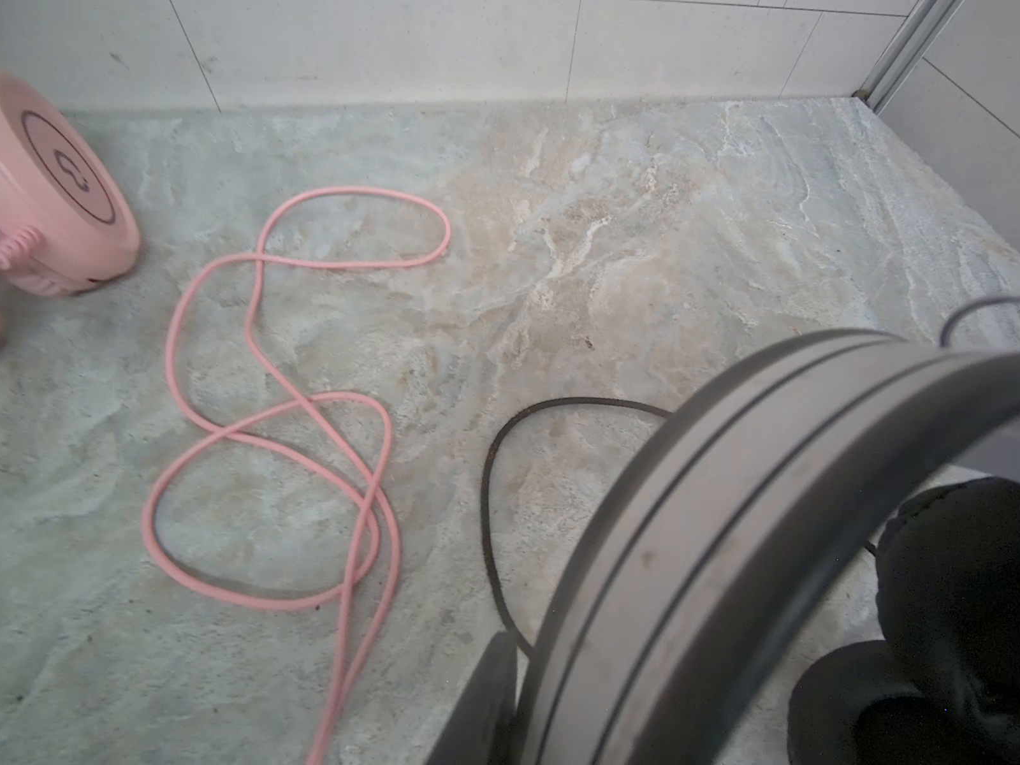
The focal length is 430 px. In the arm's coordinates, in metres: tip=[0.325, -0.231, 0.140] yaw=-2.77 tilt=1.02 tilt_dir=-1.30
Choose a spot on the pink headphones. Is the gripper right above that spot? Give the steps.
Pink headphones: at (53, 232)
Where the gripper would land: (508, 673)
Offset right in the image ~ -0.235 m
Offset up in the image ~ 0.174 m
Image right, in the arm's axes = (cos(yaw), sin(yaw)) = (cos(-2.77), sin(-2.77)) = (-0.932, -0.363)
Image up, in the arm's axes = (-sin(yaw), cos(yaw)) = (0.363, -0.932)
Move = offset right * image right + offset up * image up = -0.235 * (-0.932, -0.363) + 0.174 * (0.363, -0.932) = (0.282, -0.077) m
New position = tip + move = (0.325, -0.231) + (0.282, -0.077) = (0.607, -0.308) m
Distance to move = sqrt(0.282**2 + (-0.077)**2) = 0.292 m
Lined up (within 0.02 m)? 0.292 >= 0.02, so no
